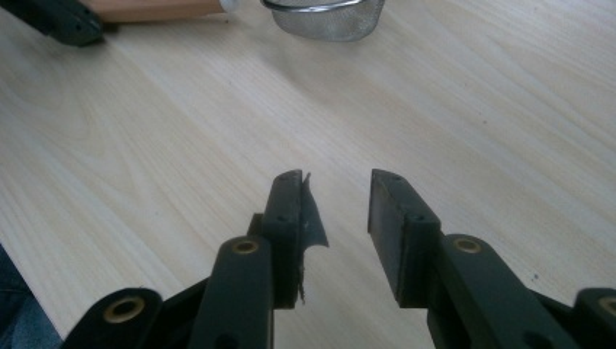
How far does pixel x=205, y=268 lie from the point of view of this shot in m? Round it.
0.15m
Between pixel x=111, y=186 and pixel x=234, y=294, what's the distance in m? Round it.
0.15m
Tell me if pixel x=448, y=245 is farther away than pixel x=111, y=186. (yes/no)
no
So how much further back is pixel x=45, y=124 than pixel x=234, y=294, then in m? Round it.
0.13m
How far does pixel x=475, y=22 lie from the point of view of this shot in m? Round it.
0.19m
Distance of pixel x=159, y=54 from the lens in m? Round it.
0.20m
